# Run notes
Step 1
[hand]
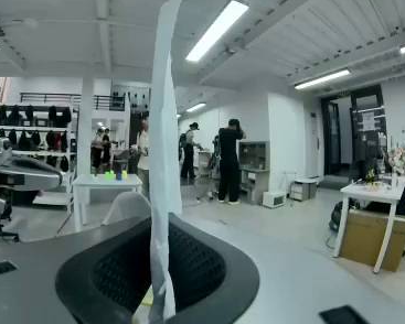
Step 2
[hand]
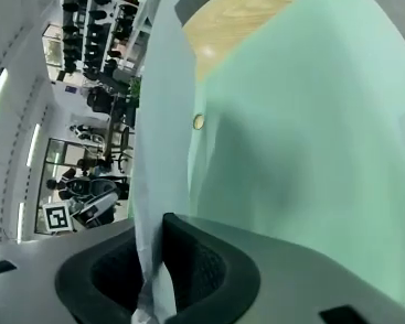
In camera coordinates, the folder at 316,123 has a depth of 0.13 meters.
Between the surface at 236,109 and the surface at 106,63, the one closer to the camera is the surface at 236,109.
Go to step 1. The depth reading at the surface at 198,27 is 1.92 meters.
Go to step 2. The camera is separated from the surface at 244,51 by 0.19 meters.
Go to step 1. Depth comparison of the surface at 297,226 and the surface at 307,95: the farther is the surface at 307,95.
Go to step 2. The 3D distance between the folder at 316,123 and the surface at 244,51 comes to 0.13 meters.
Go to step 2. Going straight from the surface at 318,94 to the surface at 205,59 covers 0.22 meters.
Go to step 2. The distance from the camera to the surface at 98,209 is 0.36 meters.
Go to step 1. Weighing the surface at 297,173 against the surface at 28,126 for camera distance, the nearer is the surface at 28,126.
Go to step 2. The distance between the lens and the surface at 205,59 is 0.28 meters.
